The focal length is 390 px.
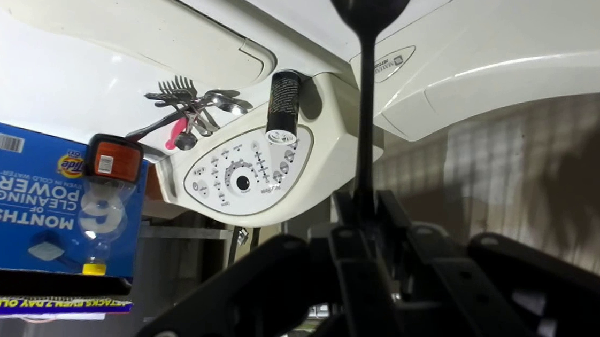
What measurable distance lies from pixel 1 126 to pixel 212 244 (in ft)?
2.603

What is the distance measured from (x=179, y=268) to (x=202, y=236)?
0.653 feet

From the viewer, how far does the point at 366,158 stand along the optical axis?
0.166 metres

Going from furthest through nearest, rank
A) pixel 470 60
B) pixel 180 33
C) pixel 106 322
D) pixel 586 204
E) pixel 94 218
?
pixel 106 322, pixel 94 218, pixel 586 204, pixel 180 33, pixel 470 60

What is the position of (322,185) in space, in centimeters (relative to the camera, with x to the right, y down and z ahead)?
(3.3, 2.4, 57.9)

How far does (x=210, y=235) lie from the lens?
47.03 inches

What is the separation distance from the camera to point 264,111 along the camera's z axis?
1.988ft

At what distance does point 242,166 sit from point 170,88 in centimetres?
17.7

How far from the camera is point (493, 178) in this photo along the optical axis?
698 millimetres

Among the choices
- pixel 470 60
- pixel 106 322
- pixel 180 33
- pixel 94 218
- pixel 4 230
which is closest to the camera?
pixel 470 60

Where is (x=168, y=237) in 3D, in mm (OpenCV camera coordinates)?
(-414, 218, 1226)

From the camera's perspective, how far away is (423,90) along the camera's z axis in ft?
1.423

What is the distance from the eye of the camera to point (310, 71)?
0.524 m

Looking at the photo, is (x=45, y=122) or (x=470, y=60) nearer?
(x=470, y=60)

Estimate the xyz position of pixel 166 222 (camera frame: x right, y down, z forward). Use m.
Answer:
(-0.387, 0.158, 1.132)

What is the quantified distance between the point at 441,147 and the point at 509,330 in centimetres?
74.5

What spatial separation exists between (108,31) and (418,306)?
449 mm

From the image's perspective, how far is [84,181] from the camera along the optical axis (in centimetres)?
74.0

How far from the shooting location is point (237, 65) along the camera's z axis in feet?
1.625

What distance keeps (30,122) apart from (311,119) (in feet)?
1.644

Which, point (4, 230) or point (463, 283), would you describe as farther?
point (4, 230)

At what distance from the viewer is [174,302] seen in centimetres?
125.7

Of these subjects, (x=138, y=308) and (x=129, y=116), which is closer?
(x=129, y=116)
